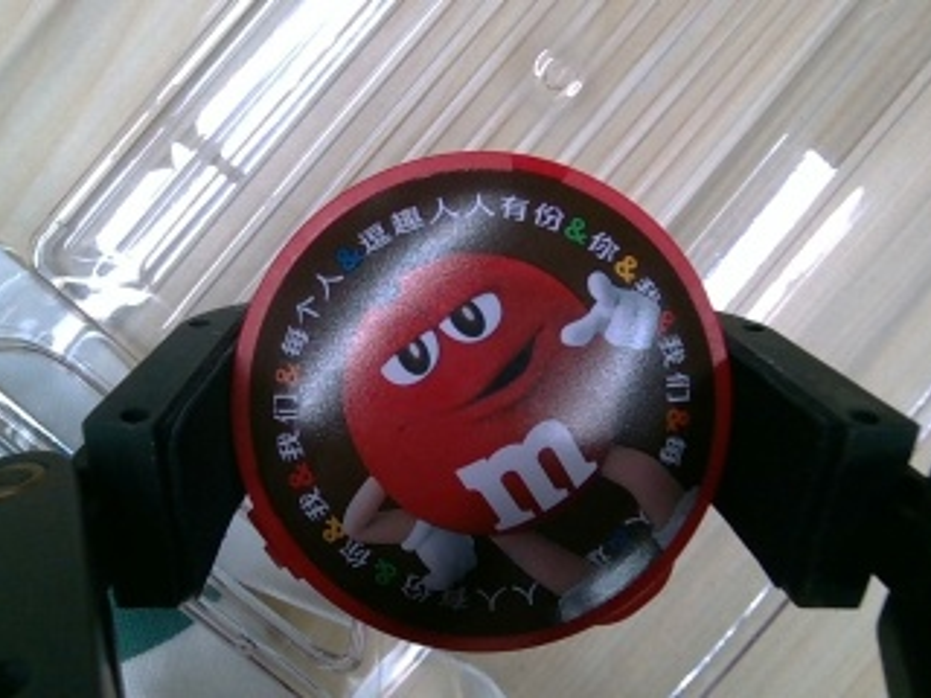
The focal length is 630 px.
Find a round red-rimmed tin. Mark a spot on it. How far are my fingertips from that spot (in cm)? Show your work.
Where the fingertips would meet: at (484, 360), depth ≈ 11.2 cm
Round red-rimmed tin: at (481, 356), depth ≈ 8.1 cm
Ahead = object depth − fingertip depth = 8.1 − 11.2 = -3.1 cm
Right of the fingertips ≈ -0.3 cm
Down from the fingertips ≈ -0.1 cm
Total distance = √(ahead² + right² + down²) = √((-3.1)² + (-0.3)² + (-0.1)²) = 3.1 cm
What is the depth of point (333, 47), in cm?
16.4
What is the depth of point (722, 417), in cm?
8.3
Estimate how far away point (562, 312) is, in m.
0.081
